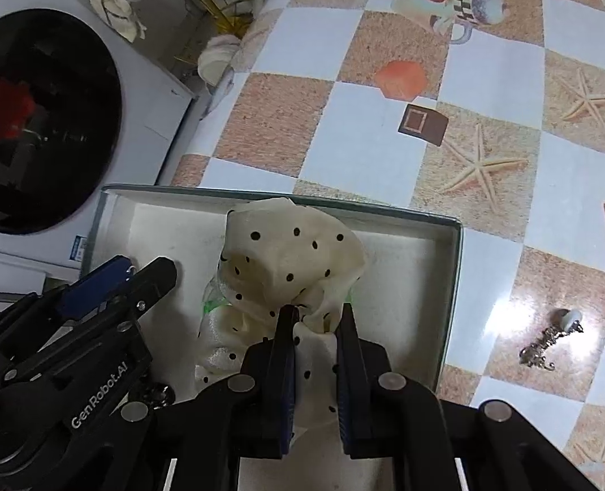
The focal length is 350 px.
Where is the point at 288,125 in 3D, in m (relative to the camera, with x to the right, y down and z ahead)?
(-0.009, -0.071, 0.199)

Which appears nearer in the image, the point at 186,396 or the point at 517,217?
the point at 517,217

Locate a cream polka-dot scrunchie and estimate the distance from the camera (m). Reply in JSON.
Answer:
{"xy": [291, 258], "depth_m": 0.109}

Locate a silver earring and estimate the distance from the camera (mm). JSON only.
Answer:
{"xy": [551, 340], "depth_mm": 132}

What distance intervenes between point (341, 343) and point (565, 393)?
0.424ft

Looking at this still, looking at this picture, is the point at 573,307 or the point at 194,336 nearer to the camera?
the point at 573,307

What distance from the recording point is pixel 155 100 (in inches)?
32.95

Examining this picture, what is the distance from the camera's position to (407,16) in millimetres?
186

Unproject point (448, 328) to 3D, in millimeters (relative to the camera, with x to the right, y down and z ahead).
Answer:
(58, 34, 127)

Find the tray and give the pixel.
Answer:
[449, 283]

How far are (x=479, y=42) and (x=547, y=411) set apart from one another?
0.213 m

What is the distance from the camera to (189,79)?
1024 mm

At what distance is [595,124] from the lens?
136mm

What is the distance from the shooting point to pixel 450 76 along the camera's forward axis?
17.1 cm

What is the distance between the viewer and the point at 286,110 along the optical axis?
0.202 m

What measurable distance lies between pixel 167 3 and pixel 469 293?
127.2 centimetres

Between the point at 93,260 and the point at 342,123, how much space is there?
7.04 inches

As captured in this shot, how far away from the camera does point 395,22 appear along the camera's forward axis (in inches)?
7.41

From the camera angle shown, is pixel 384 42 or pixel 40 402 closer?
pixel 40 402

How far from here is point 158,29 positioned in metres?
0.934
